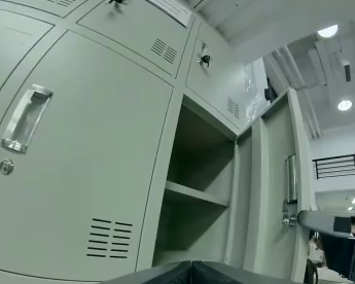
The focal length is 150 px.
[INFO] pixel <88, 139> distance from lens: 24 cm
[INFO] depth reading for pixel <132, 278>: 7 cm
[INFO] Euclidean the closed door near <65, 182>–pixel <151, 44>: 38 cm
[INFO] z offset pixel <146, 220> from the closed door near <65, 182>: 5 cm
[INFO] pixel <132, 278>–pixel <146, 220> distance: 20 cm
